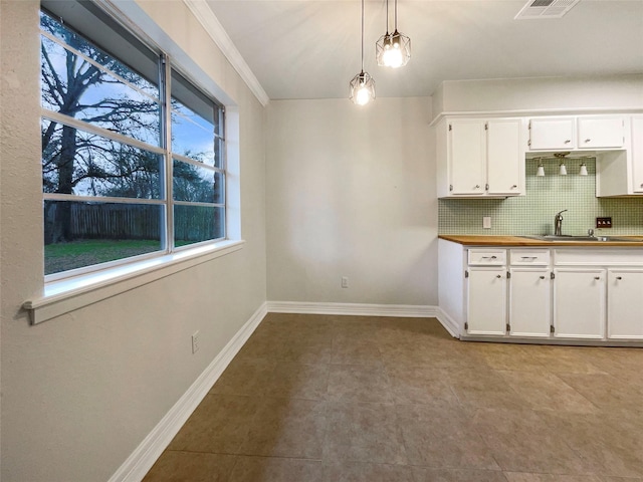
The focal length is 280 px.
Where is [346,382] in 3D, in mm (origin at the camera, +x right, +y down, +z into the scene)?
(180, 1033, 2076)

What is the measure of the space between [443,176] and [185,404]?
10.2ft

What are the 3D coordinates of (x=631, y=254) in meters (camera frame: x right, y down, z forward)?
(2.78, 0.12, 2.55)

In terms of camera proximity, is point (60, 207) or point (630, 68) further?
point (630, 68)

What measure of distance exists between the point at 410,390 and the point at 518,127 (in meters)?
2.78

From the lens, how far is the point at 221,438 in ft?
5.08

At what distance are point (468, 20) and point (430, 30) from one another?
10.1 inches

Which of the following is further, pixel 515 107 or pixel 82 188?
pixel 515 107

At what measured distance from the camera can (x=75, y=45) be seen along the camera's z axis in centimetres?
119

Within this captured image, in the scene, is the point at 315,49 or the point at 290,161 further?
the point at 290,161

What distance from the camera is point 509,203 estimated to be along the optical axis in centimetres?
322

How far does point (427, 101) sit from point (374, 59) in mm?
1086

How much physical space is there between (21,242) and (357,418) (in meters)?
1.75

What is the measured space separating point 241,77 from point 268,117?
81 cm

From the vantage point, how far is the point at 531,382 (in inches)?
81.6

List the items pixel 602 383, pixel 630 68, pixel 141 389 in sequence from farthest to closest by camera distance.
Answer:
pixel 630 68, pixel 602 383, pixel 141 389

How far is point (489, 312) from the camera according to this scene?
2695 millimetres

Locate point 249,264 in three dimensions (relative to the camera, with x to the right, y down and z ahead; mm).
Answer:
(-749, 246, 2957)

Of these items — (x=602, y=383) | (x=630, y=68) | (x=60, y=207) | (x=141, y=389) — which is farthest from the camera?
(x=630, y=68)

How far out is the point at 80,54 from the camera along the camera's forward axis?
1.19m

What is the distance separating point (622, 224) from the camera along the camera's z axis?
3109 millimetres

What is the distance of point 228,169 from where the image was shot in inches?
105

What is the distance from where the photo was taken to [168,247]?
1.80 metres
